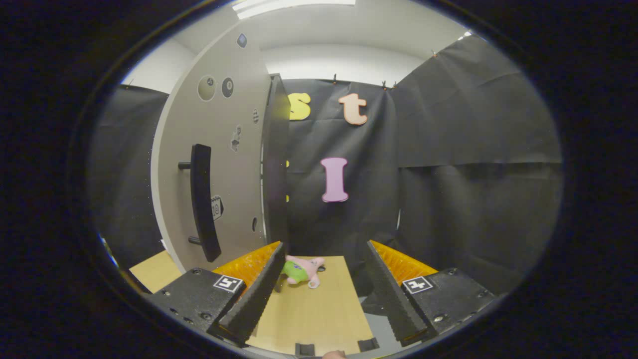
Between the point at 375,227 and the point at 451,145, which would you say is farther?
the point at 375,227

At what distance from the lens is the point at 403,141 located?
0.846 metres

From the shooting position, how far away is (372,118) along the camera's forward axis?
924 millimetres

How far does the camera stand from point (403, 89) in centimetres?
74.7

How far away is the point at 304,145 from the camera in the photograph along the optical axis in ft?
3.113

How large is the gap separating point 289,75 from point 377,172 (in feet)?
3.423

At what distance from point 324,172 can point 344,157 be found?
6.25 inches

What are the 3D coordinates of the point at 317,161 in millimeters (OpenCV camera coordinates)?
(-38, -137, 959)

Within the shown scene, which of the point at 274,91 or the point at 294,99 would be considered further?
the point at 294,99

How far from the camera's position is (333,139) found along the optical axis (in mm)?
954

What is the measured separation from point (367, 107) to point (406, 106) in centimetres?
27.2

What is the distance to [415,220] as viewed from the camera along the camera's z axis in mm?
769

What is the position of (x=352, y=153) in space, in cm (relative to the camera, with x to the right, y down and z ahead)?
(17.2, -19.2, 94.6)

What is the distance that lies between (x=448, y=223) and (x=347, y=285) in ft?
1.874

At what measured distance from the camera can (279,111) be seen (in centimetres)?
53.2

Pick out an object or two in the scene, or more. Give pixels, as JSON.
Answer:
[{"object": "wooden table", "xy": [319, 309]}, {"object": "cabinet door", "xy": [219, 165]}]

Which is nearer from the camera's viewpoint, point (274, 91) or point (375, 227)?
point (274, 91)

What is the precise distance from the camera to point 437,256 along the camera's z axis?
0.554 meters
